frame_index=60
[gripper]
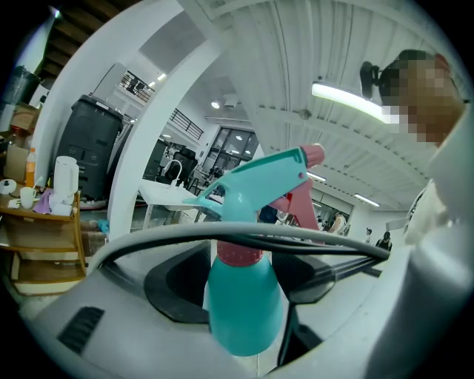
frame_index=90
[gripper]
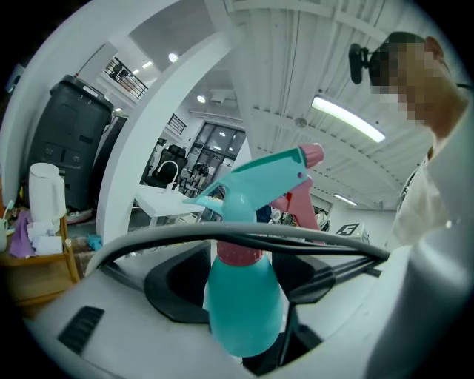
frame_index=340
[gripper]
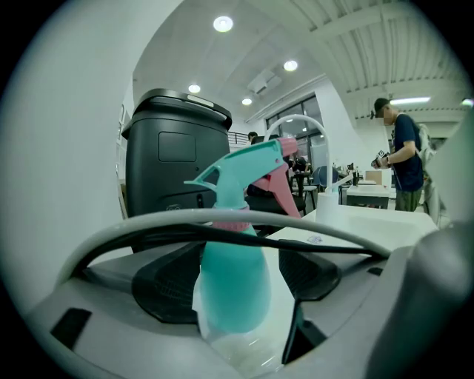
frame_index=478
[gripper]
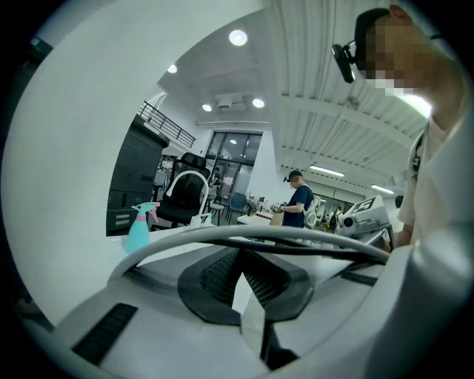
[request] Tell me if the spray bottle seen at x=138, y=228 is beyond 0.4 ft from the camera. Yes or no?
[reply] yes
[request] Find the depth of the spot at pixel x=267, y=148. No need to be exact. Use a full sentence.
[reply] The range from the camera to the spot at pixel x=267, y=148 is 17 ft.
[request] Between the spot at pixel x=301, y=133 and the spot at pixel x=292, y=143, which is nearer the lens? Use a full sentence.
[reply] Looking at the spot at pixel x=292, y=143 and the spot at pixel x=301, y=133, what sits nearer the lens is the spot at pixel x=301, y=133.
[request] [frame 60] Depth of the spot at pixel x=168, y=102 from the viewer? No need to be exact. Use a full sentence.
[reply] The range from the camera to the spot at pixel x=168, y=102 is 2 ft.
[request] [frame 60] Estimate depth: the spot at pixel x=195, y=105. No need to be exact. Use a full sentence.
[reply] The distance from the camera to the spot at pixel x=195, y=105 is 20 ft.
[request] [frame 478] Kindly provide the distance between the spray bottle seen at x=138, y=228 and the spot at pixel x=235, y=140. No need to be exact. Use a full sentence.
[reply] From the spray bottle seen at x=138, y=228 to the spot at pixel x=235, y=140 it is 22 ft.
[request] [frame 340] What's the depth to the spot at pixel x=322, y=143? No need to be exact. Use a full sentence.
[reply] The spot at pixel x=322, y=143 has a depth from the camera of 13 ft.
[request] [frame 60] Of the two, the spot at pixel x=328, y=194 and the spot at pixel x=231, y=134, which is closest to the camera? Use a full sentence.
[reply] In the depth comparison of the spot at pixel x=328, y=194 and the spot at pixel x=231, y=134, the closer one is the spot at pixel x=328, y=194.
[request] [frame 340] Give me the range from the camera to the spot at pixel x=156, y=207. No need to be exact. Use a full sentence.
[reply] Along the camera's viewing axis, the spot at pixel x=156, y=207 is 1 ft out.
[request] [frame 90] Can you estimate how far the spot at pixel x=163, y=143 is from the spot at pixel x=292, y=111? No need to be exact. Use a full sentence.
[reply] The distance separating the spot at pixel x=292, y=111 and the spot at pixel x=163, y=143 is roughly 24 ft.
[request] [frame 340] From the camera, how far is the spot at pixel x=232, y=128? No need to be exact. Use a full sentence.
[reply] In camera coordinates, the spot at pixel x=232, y=128 has a depth of 21 ft.
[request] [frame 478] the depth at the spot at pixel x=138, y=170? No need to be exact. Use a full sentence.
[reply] By my estimate, the spot at pixel x=138, y=170 is 2 ft from the camera.
